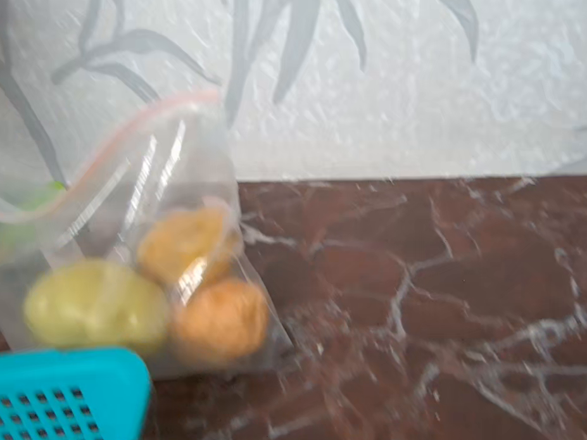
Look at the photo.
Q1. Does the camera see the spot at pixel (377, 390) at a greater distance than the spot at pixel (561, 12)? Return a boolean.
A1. false

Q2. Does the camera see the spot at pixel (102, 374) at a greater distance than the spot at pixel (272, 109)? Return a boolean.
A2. false

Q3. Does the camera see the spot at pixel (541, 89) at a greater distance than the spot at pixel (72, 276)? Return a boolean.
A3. true

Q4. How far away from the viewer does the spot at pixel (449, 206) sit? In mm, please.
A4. The camera is 480 mm from the spot at pixel (449, 206).

